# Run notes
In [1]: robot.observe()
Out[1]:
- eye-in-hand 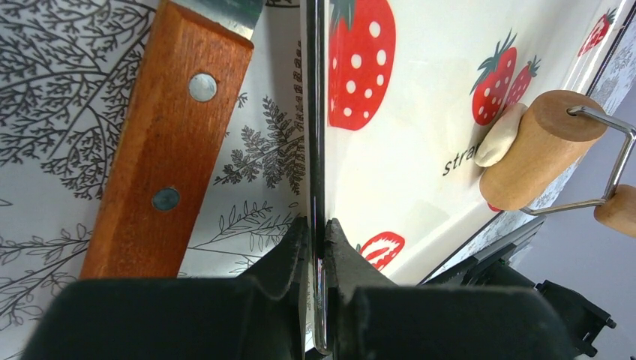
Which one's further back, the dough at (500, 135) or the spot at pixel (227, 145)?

The dough at (500, 135)

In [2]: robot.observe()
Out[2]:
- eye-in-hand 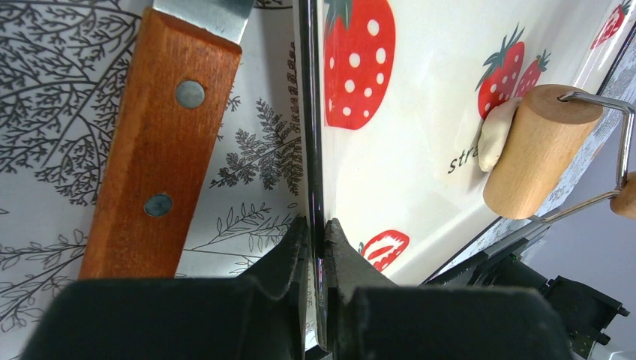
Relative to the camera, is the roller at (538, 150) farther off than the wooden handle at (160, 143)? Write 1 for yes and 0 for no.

1

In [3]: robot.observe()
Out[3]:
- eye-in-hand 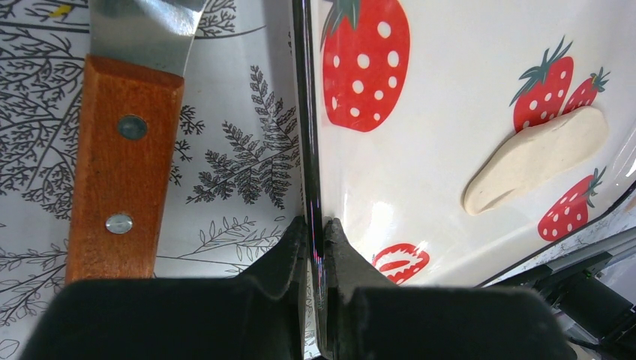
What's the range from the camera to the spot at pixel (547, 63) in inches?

6.7 inches

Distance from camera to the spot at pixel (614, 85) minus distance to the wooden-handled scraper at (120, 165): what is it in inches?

5.0 inches

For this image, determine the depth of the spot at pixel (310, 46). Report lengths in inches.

4.2 inches

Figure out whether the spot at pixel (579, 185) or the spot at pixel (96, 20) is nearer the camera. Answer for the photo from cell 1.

The spot at pixel (96, 20)

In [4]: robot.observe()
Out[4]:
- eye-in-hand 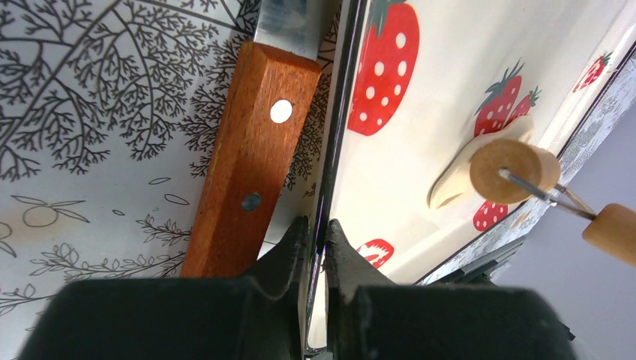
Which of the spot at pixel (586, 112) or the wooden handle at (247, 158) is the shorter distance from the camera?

The wooden handle at (247, 158)

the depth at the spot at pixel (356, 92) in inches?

4.8 inches

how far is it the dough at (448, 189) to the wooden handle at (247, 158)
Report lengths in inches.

7.0 inches

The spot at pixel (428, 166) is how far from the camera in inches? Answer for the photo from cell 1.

7.7 inches

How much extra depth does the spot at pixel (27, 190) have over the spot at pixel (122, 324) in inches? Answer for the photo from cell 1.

1.8 inches

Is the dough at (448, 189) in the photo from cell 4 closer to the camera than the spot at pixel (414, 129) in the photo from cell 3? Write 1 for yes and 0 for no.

0

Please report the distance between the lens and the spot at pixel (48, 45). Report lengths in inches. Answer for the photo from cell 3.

3.1 inches

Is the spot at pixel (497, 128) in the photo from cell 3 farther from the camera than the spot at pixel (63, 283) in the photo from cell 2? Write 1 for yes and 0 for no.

1

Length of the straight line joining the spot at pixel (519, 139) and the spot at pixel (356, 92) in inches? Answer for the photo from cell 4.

7.8 inches

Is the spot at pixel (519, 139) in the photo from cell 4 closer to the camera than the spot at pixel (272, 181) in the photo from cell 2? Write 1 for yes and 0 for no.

0

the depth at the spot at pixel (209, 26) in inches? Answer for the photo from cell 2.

3.2 inches

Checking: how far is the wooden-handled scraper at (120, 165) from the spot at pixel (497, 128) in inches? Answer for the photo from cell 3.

7.2 inches

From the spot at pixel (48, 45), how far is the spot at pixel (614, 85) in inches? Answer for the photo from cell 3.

11.8 inches

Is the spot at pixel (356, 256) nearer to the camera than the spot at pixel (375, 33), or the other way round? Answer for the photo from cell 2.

The spot at pixel (356, 256)

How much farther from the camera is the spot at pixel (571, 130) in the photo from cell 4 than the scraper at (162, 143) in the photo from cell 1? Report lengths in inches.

12.7 inches

